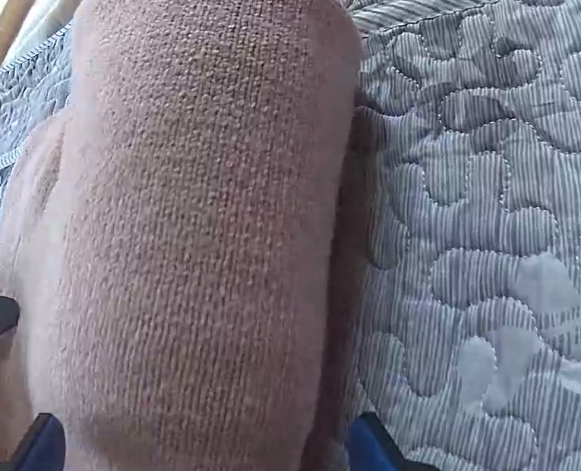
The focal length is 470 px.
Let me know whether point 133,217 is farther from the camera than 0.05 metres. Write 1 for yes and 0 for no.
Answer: 1
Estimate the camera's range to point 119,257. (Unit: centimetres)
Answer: Around 12.0 centimetres.
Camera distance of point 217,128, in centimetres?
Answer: Around 12.5 centimetres.
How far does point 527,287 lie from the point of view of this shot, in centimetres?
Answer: Around 13.2 centimetres.
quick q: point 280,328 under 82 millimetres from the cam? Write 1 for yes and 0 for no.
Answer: 0
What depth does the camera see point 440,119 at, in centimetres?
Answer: Around 17.0 centimetres.
